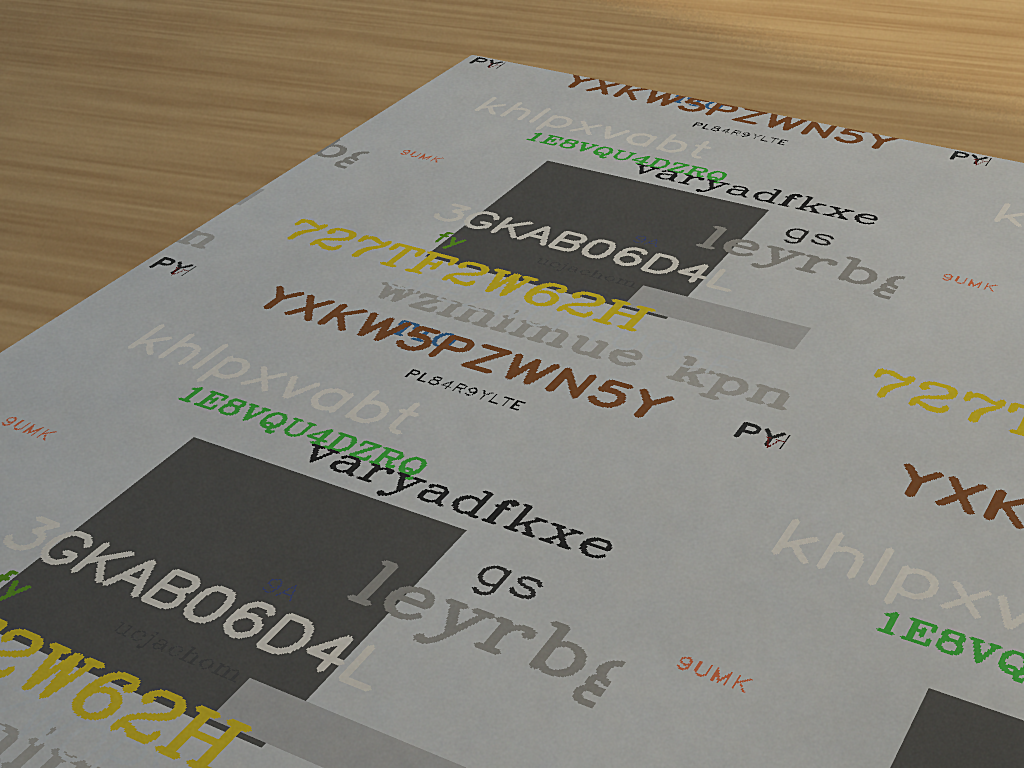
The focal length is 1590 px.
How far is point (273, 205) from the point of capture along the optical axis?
0.36m

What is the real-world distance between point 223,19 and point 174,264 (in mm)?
152

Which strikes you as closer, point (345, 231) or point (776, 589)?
point (776, 589)

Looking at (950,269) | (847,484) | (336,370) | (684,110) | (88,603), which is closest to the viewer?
(88,603)

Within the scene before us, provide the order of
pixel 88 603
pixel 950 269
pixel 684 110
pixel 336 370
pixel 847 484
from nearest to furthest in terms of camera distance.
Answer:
pixel 88 603 → pixel 847 484 → pixel 336 370 → pixel 950 269 → pixel 684 110

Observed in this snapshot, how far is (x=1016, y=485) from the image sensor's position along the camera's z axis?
0.27 metres

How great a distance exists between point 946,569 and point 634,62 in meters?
0.22

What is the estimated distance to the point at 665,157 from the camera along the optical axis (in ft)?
1.24

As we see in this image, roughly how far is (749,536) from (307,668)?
0.243 ft

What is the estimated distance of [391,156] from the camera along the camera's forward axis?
381 mm

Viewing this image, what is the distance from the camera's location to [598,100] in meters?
0.41

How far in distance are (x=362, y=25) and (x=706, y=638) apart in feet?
0.90

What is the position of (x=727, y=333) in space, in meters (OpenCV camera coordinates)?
(0.042, -0.010, 0.309)

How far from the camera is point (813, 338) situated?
1.008 feet

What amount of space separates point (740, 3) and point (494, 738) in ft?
1.01

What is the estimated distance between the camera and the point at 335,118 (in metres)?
0.40

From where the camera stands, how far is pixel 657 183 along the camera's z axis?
0.37 metres

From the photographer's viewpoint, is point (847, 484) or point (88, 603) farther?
point (847, 484)

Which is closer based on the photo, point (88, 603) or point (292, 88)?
point (88, 603)

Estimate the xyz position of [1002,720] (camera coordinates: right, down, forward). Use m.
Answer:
(0.068, 0.047, 0.220)

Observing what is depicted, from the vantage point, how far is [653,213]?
0.35m

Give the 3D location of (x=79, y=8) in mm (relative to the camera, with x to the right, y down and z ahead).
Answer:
(-129, -112, 473)

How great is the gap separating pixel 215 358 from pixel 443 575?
0.08m
